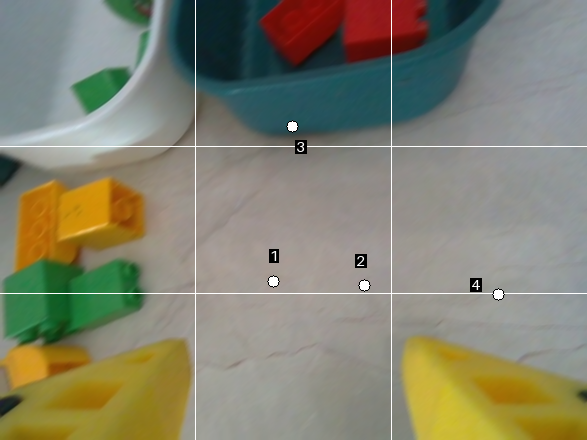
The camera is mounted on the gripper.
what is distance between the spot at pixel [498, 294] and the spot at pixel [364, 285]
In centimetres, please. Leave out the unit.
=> 6.1
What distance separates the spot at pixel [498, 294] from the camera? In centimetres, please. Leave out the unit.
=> 16.5
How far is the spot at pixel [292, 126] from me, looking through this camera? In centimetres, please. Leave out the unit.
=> 20.5
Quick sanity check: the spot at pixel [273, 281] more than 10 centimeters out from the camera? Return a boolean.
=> True
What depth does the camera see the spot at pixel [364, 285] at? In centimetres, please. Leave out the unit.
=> 18.5
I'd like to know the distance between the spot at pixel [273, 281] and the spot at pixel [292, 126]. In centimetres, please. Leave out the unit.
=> 8.8
